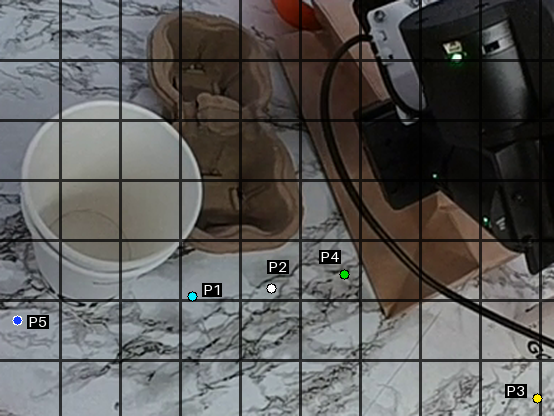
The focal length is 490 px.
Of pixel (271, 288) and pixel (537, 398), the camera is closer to pixel (271, 288).
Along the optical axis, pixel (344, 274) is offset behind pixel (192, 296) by 7.6 cm.
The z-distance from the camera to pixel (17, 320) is 28.2 cm.
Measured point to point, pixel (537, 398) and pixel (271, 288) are 35.8 cm apart.
